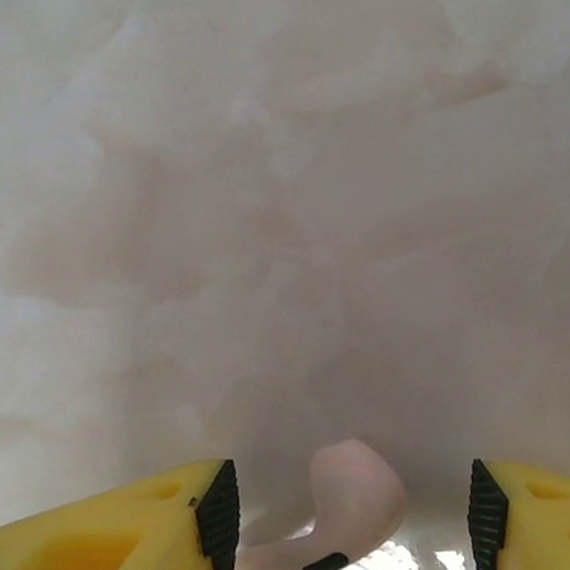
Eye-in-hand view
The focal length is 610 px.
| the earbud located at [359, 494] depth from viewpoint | 3.6 inches |
